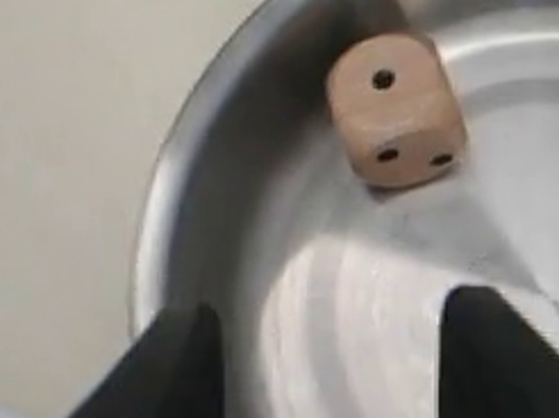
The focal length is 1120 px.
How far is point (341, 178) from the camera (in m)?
0.293
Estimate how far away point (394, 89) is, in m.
0.270
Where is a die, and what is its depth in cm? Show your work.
Location: (389, 92)
Opposite edges: (366, 42), (424, 180)
Size in pixels = sqrt((424 - 366)^2 + (180 - 42)^2) = 150 px
True size: about 3.8 cm
Depth = focal length * true size / size in pixels = 1120 * 3.8 / 150 = 28.4 cm
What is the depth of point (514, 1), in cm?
29.1
